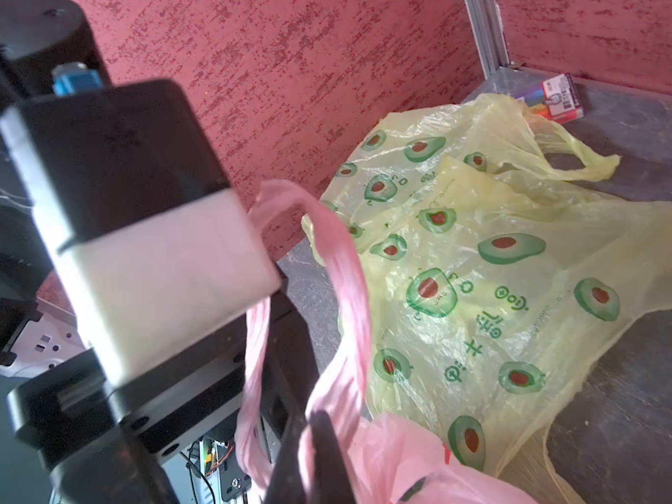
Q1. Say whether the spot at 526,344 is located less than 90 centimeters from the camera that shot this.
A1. Yes

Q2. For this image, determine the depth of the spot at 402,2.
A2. About 59.9 centimeters

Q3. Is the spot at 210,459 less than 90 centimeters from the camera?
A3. Yes

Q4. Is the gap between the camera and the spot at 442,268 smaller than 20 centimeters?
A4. No

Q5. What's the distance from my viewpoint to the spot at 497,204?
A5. About 44.7 centimeters

